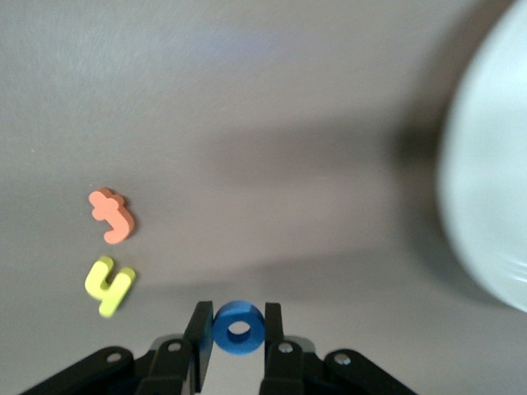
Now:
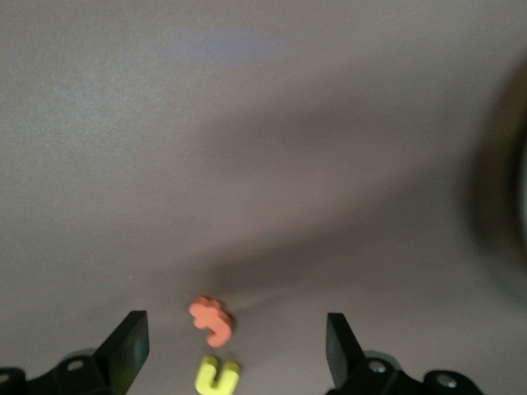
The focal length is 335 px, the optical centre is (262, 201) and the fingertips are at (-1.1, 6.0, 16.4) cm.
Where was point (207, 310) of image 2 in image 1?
[108, 200]
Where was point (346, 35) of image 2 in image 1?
out of view
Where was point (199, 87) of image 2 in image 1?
out of view
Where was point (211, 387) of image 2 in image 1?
[101, 288]
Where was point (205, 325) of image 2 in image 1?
[103, 217]
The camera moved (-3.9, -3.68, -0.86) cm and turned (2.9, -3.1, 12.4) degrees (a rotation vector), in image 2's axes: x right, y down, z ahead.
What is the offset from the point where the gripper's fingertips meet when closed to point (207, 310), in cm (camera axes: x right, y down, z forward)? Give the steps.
Same point in image 1: (108, 200)
Lens distortion: small
With the camera's turn undone = (108, 200) rotated by (-2.9, 3.1, -12.4) degrees = (134, 247)
Disparity in x = 134 - 207 = -73 px
Pixels from centre = 134 - 262 = -128 px
Depth = (focal length * move right - pixels from centre * move ahead) / disparity = (335 * (-3.9) - (-128) * (-0.86)) / (-73) = (-1306.5 - 110.08) / (-73) = -1416.58 / (-73) = 19.4 cm
Right of the camera = (x - centre x) * depth / focal length = (207 - 262) * 19.4 / 335 = -3.2 cm
Down from the camera = (y - centre y) * depth / focal length = (310 - 201) * 19.4 / 335 = 6.3 cm
Offset = (right, down, depth) - fingertips = (-3.2, 6.3, 19.4) - (-1.1, 6.0, 16.4) = (-2.1, 0.3, 3.0) cm
Between the fingers? no
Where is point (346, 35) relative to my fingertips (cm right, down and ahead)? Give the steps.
Same point in image 1: out of view, so can't triangulate
Depth by eye ~ 16.1 cm
Right of the camera = (x - centre x) * depth / focal length = (346 - 262) * 16.1 / 335 = 4.0 cm
Down from the camera = (y - centre y) * depth / focal length = (35 - 201) * 16.1 / 335 = -8.0 cm
Offset = (right, down, depth) - fingertips = (4.0, -8.0, 16.1) - (-1.1, 6.0, 16.4) = (5.1, -14.0, -0.3) cm
Between the fingers? no
